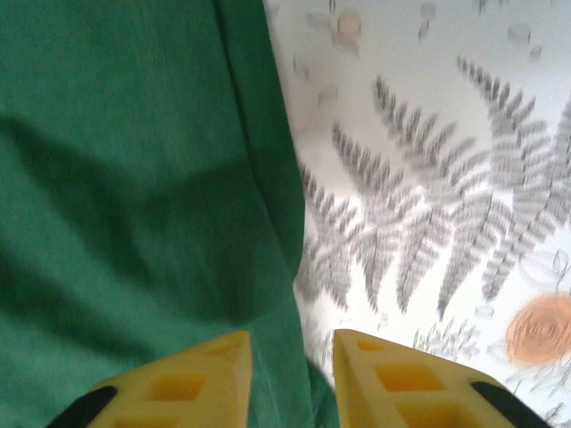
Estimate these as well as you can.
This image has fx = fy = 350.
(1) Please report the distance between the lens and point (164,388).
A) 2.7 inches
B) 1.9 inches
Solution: A) 2.7 inches
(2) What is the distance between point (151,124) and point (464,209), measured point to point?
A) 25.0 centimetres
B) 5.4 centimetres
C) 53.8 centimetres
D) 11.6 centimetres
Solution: D) 11.6 centimetres
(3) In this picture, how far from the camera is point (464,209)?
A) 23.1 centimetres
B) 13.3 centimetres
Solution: B) 13.3 centimetres
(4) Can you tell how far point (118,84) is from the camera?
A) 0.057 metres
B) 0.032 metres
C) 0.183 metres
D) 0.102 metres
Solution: D) 0.102 metres
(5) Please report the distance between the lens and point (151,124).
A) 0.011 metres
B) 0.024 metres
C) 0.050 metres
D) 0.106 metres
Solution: D) 0.106 metres
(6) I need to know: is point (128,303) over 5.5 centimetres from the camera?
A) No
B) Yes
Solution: B) Yes
